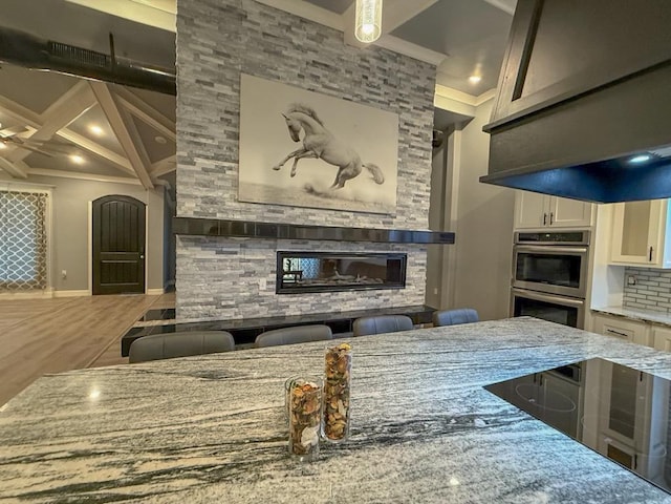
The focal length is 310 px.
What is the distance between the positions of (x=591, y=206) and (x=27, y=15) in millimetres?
5149

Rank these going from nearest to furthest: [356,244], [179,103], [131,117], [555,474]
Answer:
[555,474] → [179,103] → [356,244] → [131,117]

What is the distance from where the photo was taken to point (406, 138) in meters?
3.68

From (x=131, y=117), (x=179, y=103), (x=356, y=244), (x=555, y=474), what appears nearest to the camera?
(x=555, y=474)

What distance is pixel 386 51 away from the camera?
3500 millimetres

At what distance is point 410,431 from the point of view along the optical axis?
81 cm

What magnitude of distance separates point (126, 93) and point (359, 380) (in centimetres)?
429

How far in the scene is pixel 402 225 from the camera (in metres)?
3.69

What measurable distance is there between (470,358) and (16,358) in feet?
14.1

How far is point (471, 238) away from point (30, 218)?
7.99 m

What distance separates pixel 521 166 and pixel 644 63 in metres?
0.35

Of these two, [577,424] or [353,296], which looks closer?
[577,424]

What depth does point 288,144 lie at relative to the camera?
120 inches

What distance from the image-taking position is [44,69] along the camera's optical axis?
8.71 ft

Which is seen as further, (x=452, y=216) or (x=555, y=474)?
(x=452, y=216)

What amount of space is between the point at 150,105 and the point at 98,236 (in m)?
3.88

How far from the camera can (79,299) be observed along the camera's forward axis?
6039 mm

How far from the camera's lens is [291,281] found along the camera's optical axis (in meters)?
3.20

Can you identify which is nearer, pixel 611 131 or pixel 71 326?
pixel 611 131

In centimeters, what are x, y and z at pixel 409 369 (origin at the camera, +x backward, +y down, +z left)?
(-123, 46, -29)

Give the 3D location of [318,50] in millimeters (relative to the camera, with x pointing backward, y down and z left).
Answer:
(-3160, -2025, 174)

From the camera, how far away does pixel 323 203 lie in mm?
3246

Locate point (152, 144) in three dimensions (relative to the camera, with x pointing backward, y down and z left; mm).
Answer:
(-5246, -1799, 3064)
